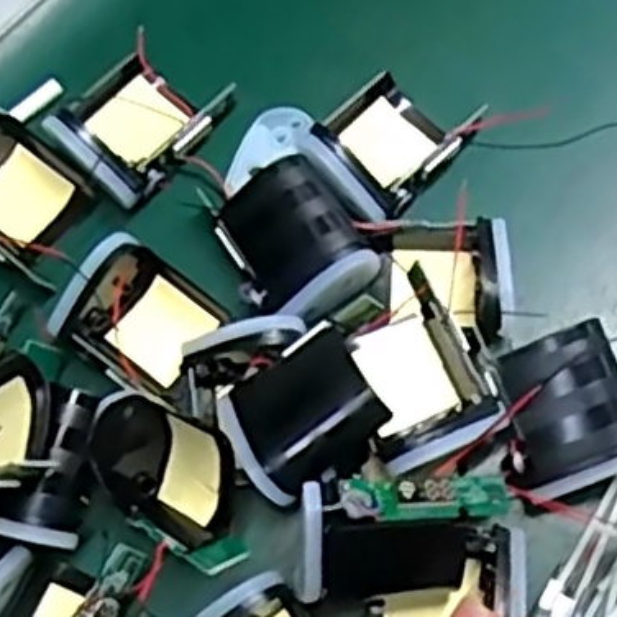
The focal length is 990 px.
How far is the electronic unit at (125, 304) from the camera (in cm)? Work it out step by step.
Endpoints: (97, 244), (219, 326)
Actual span ≈ 4.3 cm
Span in the image = √((219 − 97)² + (326 − 244)²) = 147 px
Depth = focal length × actual span / span in the image = 990 × 4.3 / 147 = 29.0 cm
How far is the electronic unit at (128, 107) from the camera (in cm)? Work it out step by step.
Endpoints: (234, 83), (117, 204)
Actual span ≈ 5.2 cm
Span in the image = √((234 − 117)² + (204 − 83)²) = 168 px
Depth = focal length × actual span / span in the image = 990 × 5.2 / 168 = 30.6 cm
